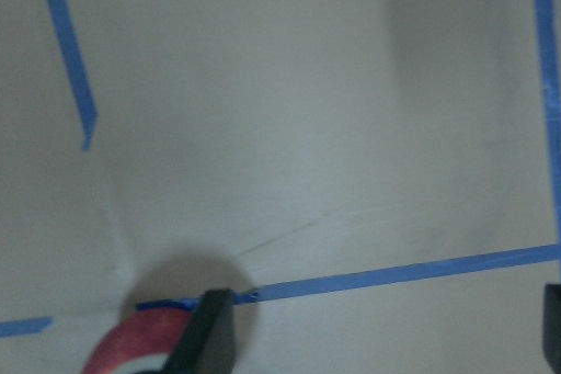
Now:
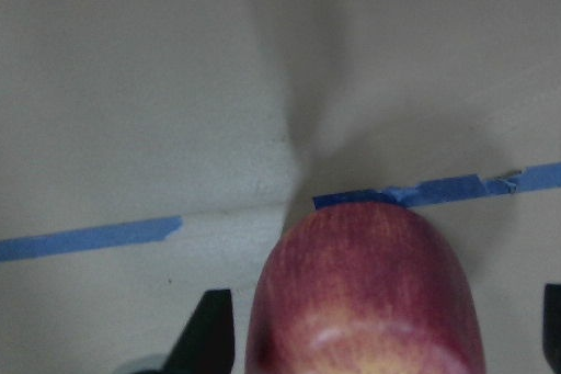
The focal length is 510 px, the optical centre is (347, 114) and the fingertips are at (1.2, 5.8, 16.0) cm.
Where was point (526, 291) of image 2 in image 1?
[277, 367]
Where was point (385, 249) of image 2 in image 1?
[156, 337]
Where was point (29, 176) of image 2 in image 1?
out of view
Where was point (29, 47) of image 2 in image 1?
out of view
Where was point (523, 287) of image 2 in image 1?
[275, 364]
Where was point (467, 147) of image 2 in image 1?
[225, 273]
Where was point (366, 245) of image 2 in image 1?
[147, 335]
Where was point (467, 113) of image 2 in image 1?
[222, 253]
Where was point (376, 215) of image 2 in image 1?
[162, 317]
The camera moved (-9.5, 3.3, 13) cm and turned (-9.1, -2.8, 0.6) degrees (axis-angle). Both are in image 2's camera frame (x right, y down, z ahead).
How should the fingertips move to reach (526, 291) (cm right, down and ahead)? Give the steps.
Match in image 1: (277, 367)
Lens distortion: small
Corrected for the turn = (277, 367) rotated by (9.1, 2.8, -0.6) degrees = (308, 272)
Disparity in x = 308 - 526 = -218 px
Pixels from centre = 308 - 347 = -39 px
Depth = (focal length * move right - pixels from centre * move ahead) / disparity = (510 * (-9.5) - (-39) * 13) / (-218) = (-4845 - (-507)) / (-218) = -4338 / (-218) = 19.9 cm
Right of the camera = (x - centre x) * depth / focal length = (526 - 347) * 19.9 / 510 = 7.0 cm
Down from the camera = (y - centre y) * depth / focal length = (291 - 114) * 19.9 / 510 = 6.9 cm
Offset = (right, down, depth) - fingertips = (7.0, 6.9, 19.9) - (1.2, 5.8, 16.0) = (5.8, 1.1, 3.9) cm
Between the fingers? no
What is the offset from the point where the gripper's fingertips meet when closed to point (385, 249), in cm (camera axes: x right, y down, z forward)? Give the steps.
Match in image 1: (156, 337)
Lens distortion: small
Corrected for the turn = (156, 337) rotated by (9.1, 2.8, -0.6) degrees = (195, 245)
Disparity in x = 195 - 385 = -190 px
Pixels from centre = 195 - 347 = -152 px
Depth = (focal length * move right - pixels from centre * move ahead) / disparity = (510 * (-9.5) - (-152) * 13) / (-190) = (-4845 - (-1976)) / (-190) = -2869 / (-190) = 15.1 cm
Right of the camera = (x - centre x) * depth / focal length = (385 - 347) * 15.1 / 510 = 1.1 cm
Down from the camera = (y - centre y) * depth / focal length = (249 - 114) * 15.1 / 510 = 4.0 cm
Offset = (right, down, depth) - fingertips = (1.1, 4.0, 15.1) - (1.2, 5.8, 16.0) = (-0.1, -1.8, -0.9) cm
Between the fingers? no
